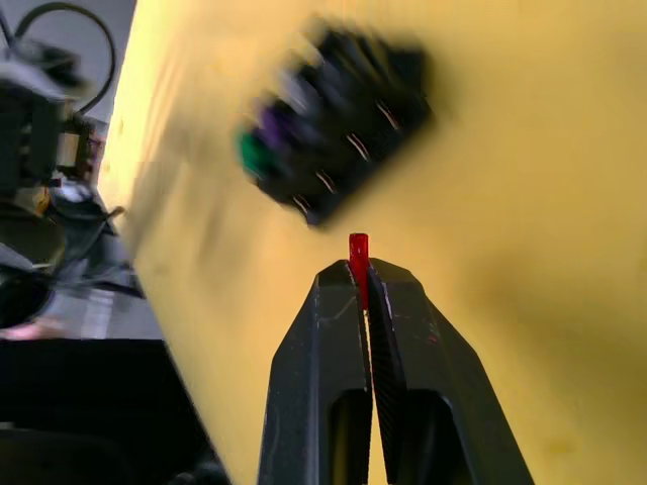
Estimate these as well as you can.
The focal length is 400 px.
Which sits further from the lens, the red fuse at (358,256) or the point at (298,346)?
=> the red fuse at (358,256)
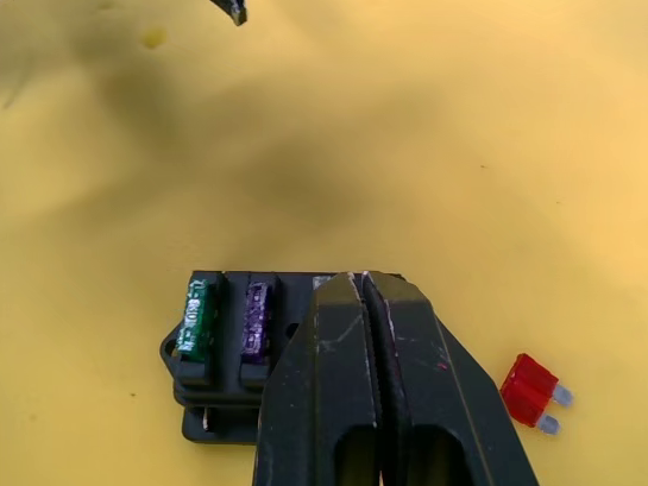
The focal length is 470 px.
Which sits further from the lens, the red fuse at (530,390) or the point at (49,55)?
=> the point at (49,55)
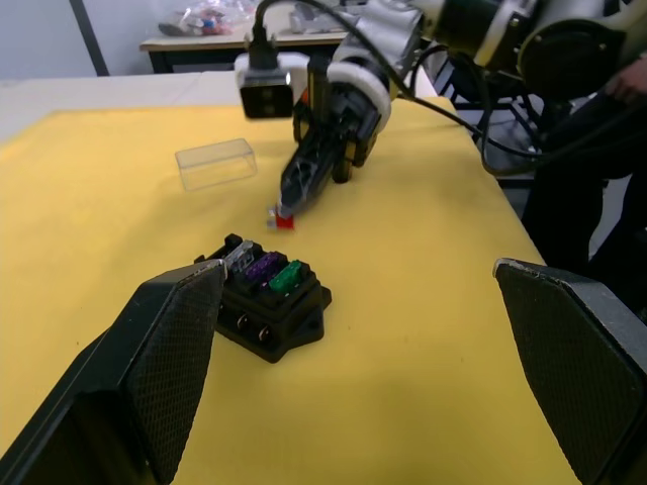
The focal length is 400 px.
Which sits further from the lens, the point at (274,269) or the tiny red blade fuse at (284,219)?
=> the tiny red blade fuse at (284,219)
